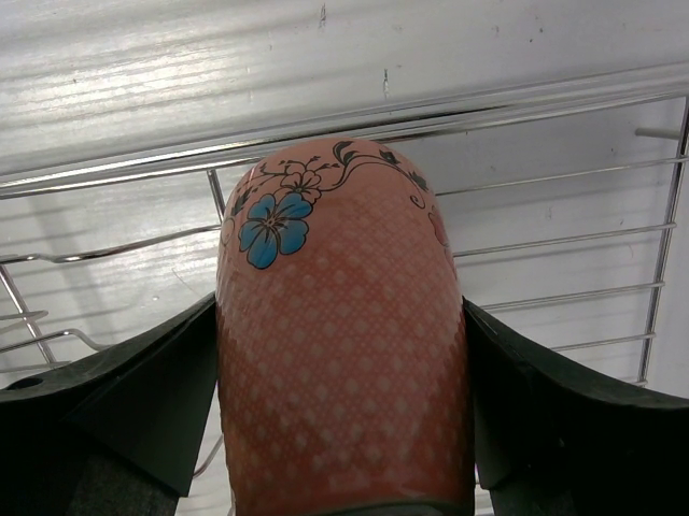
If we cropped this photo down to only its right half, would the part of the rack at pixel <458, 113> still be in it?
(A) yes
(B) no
(A) yes
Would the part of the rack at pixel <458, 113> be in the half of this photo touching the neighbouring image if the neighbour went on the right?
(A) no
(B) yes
(B) yes
